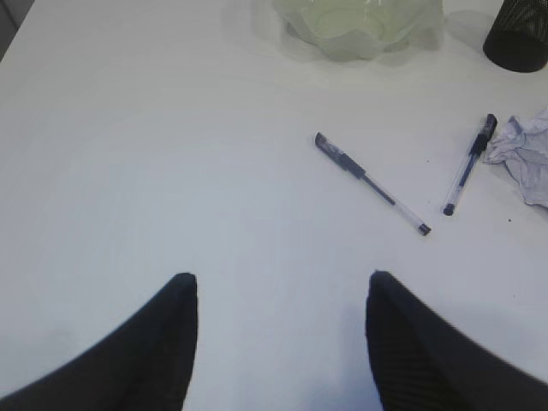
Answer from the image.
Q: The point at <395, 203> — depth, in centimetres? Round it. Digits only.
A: 40
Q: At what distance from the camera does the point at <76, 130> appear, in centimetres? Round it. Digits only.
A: 46
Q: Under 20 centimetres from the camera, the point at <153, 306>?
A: Yes
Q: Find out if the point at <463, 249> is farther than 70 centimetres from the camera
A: No
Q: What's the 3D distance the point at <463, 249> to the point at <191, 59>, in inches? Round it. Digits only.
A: 15
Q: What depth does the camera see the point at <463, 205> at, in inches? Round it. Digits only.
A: 16
